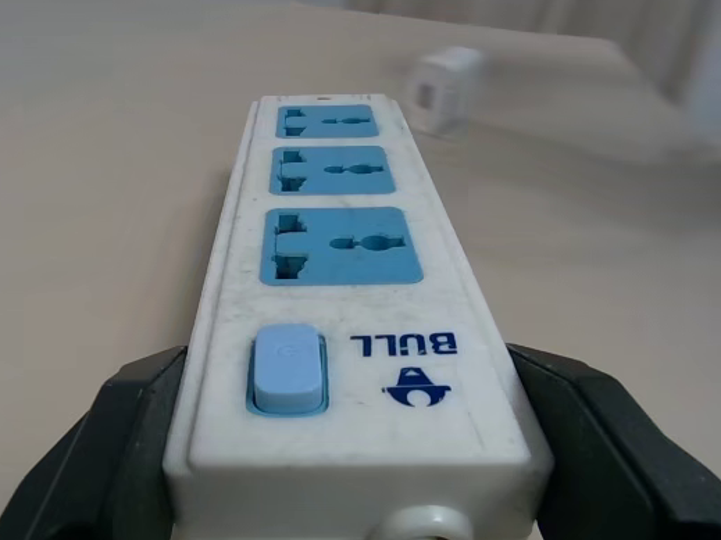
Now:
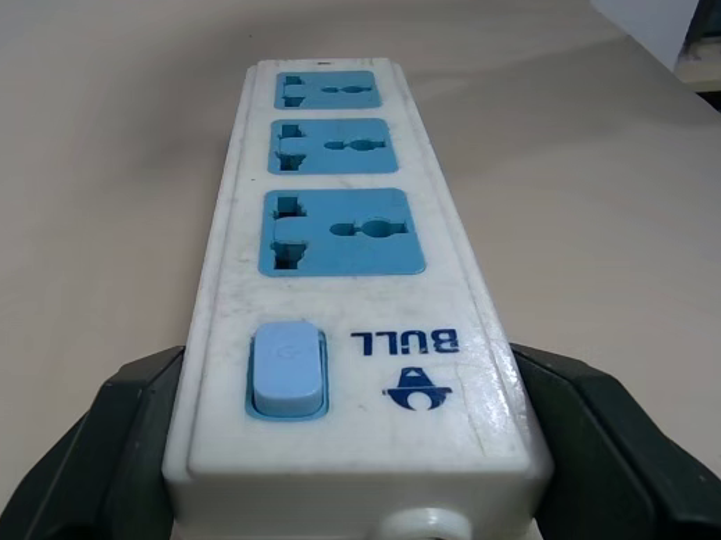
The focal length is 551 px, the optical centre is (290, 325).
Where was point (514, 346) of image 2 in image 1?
on the gripper
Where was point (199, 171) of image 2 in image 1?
hidden
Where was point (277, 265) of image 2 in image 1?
moved
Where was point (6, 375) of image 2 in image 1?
[114, 340]
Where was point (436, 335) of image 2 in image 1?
moved
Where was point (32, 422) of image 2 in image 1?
hidden
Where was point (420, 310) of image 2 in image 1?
moved
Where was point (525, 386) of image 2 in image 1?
on the gripper
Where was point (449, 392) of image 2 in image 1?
moved
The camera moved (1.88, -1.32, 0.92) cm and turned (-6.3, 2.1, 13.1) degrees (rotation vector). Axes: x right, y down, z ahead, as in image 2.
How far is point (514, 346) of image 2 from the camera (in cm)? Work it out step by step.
In image 1: it moves with the camera, so can't triangulate
Depth by eye ≈ 9.7 cm
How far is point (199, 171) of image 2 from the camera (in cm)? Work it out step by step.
In image 1: hidden, so can't triangulate
Depth by eye ≈ 20.2 cm
